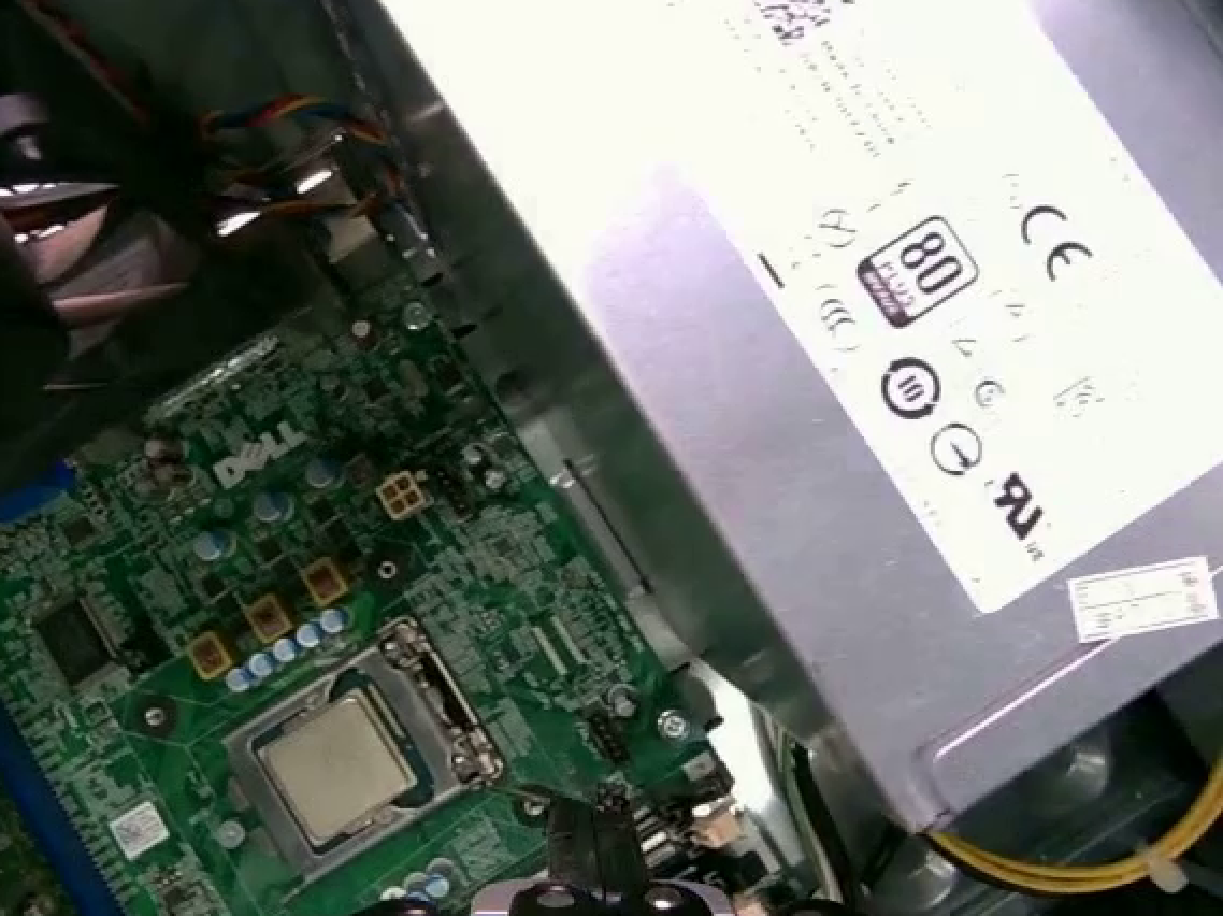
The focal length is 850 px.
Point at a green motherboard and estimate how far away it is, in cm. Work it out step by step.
Position in the image: (295, 633)
Endpoints: (71, 820), (568, 516)
Apparent span = √((568 - 71)² + (820 - 516)²) = 583 px
Real span ≈ 16.0 cm
Depth = focal length × real span / apparent span = 850 × 16.0 / 583 = 23.3 cm
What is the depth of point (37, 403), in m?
0.18
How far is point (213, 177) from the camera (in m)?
0.18
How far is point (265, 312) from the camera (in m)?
0.18
